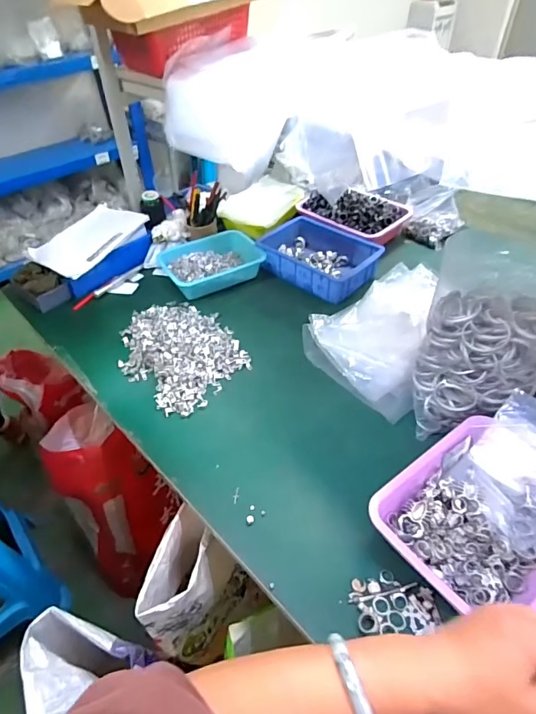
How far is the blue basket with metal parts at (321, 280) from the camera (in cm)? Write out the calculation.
Edge pixels: (261, 237), (372, 280)
True size ~ 33.2 cm
Size in the image = sqrt((372 - 261)**2 + (280 - 237)**2) = 119 px
Focal length ~ 430 px
Distance from the camera = focal length * true size / size in the image = 430 * 33.2 / 119 = 120.0 cm
